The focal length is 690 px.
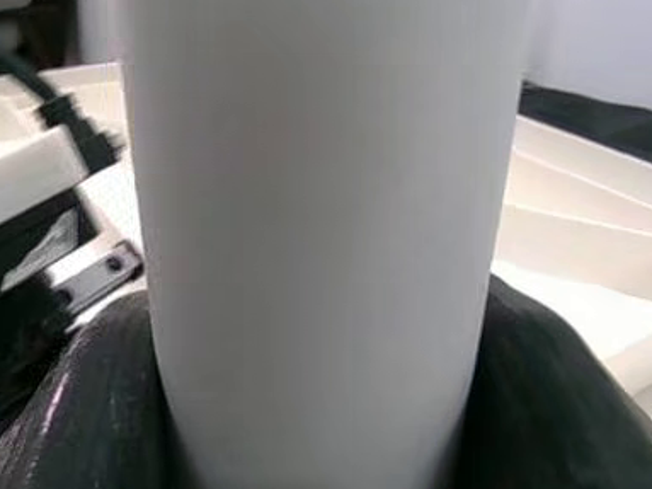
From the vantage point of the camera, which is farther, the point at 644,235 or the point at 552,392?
the point at 644,235

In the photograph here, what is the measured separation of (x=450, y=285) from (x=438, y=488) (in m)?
0.02

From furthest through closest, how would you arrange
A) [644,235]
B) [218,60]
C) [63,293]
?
[644,235], [63,293], [218,60]

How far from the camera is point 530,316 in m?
0.07

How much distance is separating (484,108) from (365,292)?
0.02m

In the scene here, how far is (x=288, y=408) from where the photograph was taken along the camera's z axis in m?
0.06

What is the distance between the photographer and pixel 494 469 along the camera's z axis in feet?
0.22

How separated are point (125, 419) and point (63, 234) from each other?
123 millimetres

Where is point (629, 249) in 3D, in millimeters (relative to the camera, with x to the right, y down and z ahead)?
(129, 2, 312)

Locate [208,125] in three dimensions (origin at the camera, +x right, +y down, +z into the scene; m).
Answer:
(-0.010, -0.010, 0.056)

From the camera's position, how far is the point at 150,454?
2.44 inches

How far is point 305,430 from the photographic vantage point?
0.205ft

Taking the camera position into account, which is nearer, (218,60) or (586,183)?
(218,60)

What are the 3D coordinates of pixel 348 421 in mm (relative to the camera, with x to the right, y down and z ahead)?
(2, 16, 63)

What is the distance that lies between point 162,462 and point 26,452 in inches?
0.60

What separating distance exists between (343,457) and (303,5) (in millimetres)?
40

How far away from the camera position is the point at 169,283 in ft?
0.21

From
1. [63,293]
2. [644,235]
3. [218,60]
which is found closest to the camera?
[218,60]

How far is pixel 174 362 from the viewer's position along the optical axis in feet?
0.21

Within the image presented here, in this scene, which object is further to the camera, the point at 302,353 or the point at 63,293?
the point at 63,293

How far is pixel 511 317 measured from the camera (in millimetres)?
72

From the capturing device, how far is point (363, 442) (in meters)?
0.06
